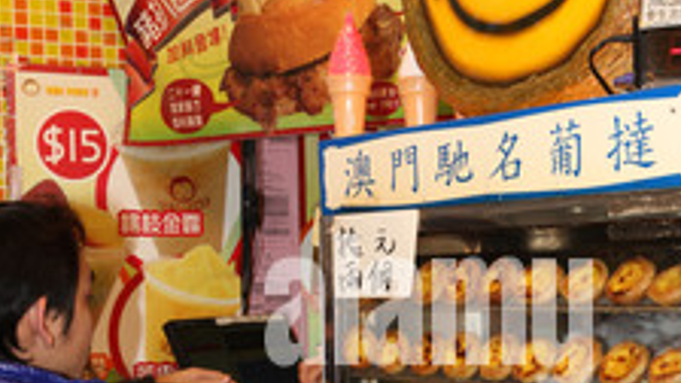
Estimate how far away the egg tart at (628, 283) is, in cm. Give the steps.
Opposite edges: (607, 280), (653, 280)
Actual span ≈ 8.0 cm
Apparent span = 653 − 607 = 46 px
Focal length ≈ 1220 px
Distance from the camera = focal length × actual span / apparent span = 1220 × 8.0 / 46 = 212.2 cm
